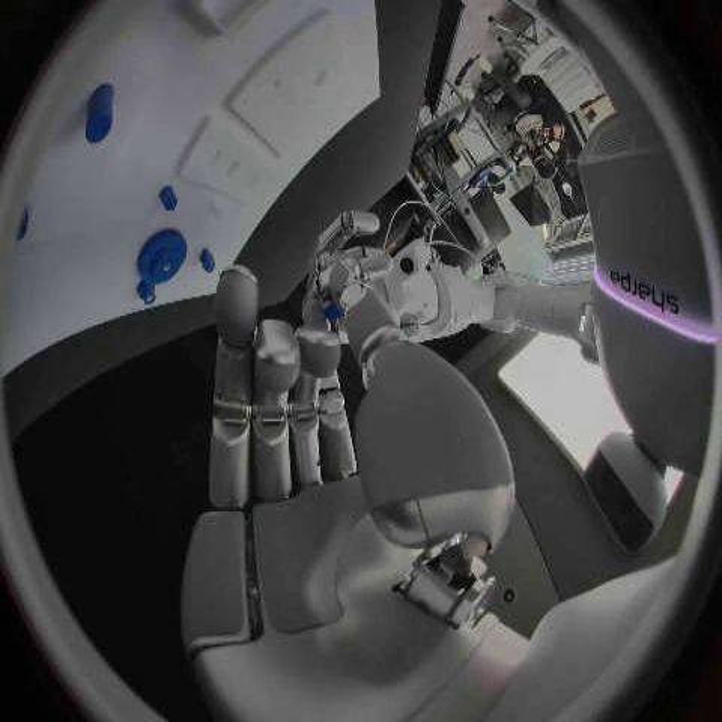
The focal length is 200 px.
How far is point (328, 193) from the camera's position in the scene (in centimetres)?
37.0

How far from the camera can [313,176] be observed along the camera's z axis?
11.23 inches

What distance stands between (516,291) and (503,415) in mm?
2135

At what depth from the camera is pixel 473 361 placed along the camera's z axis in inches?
109.25

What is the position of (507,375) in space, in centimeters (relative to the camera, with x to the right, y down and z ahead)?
(183.2, 14.4, 202.0)

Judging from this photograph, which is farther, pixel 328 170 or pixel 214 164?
pixel 328 170

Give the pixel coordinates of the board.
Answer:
(226, 137)

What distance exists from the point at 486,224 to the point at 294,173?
4.072ft

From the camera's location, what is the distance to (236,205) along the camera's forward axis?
0.207 m

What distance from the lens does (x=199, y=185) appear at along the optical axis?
13.7cm

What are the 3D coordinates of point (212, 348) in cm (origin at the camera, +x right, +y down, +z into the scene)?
(-57.0, -3.9, 69.6)

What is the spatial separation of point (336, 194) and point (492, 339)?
317.6cm

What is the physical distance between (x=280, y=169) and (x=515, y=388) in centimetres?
251.6

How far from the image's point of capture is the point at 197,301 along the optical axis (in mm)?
294

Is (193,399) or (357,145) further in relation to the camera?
(193,399)

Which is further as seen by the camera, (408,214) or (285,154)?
(408,214)

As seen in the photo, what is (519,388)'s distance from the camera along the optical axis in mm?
1773

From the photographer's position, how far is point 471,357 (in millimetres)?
2877
